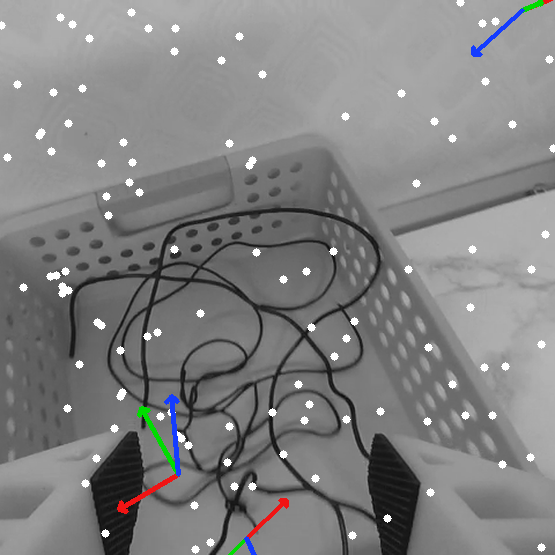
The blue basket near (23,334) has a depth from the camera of 243 millimeters.
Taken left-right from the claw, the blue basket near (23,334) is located 124 millimeters to the left.
